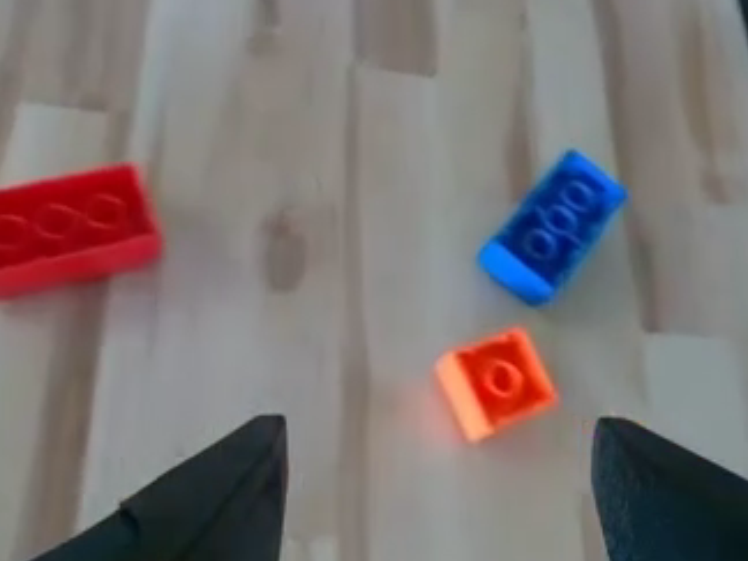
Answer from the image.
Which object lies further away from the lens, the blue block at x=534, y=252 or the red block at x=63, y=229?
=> the blue block
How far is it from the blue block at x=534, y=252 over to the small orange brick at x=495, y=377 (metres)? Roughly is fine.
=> 0.06 meters
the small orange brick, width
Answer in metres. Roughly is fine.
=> 0.04 meters
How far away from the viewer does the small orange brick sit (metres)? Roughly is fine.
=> 0.28 meters
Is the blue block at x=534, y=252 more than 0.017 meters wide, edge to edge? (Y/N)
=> Y
